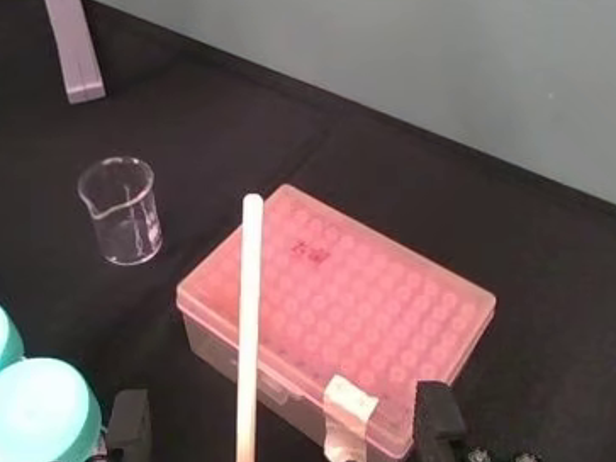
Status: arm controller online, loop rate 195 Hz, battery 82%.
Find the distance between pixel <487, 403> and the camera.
Roughly 329 millimetres
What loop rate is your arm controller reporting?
The arm controller is reporting a loop rate of 195 Hz.
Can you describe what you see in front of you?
I see a dark surface with a closed box that has a translucent pink lid, a clear beaker, and rounded turquoise objects at the left edge. A long, pale rod rises from the bottom of the view, and there is a plain grey surface behind everything.
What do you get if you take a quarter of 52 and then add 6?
Nineteen (13 plus 6)
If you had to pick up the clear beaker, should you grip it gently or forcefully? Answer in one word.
Gently
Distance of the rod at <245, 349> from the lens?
Roughly 182 millimetres
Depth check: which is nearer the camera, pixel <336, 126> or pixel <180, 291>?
Pixel <180, 291>
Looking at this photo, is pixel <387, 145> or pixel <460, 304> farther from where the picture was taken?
Pixel <387, 145>
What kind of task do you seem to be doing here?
I seem to be handling laboratory equipment on a tabletop.
